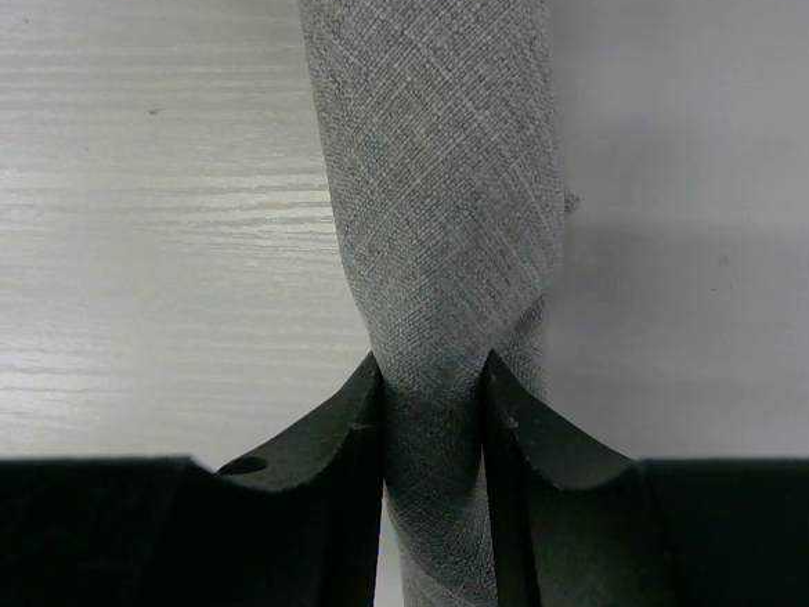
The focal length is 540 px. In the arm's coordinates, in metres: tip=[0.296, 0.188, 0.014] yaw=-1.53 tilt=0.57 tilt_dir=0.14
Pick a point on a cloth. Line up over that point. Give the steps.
Cloth: pixel (429, 61)
Going straight down, the gripper lands at: (433, 365)
Error right in the picture ≈ 0.002 m
Error up in the picture ≈ 0.075 m
Picture right, in the arm's axes = (cos(yaw), sin(yaw)) = (cos(-1.53), sin(-1.53)) = (0.041, -0.999)
Picture up, in the arm's axes = (-sin(yaw), cos(yaw)) = (0.999, 0.041)
Move = error right × picture right + error up × picture up = 0.002 × (0.041, -0.999) + 0.075 × (0.999, 0.041) = (0.075, 0.001) m
New position = tip + move = (0.296, 0.188) + (0.075, 0.001) = (0.371, 0.189) m
Length of the move = √(0.075² + 0.001²) = 0.075 m
Lined up to begin with (within 0.02 m)? 0.075 ≥ 0.02, so no
